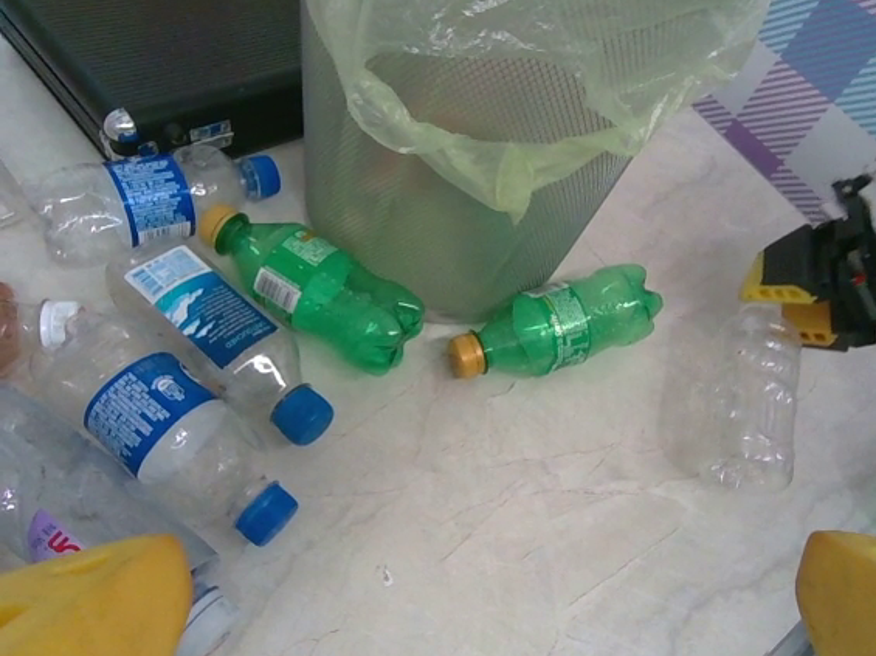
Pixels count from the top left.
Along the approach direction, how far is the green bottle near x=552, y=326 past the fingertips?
around 308 millimetres
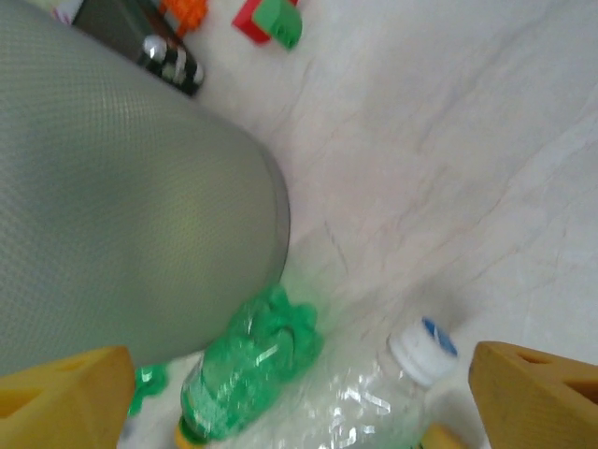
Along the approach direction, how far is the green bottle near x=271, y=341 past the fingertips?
around 99 millimetres
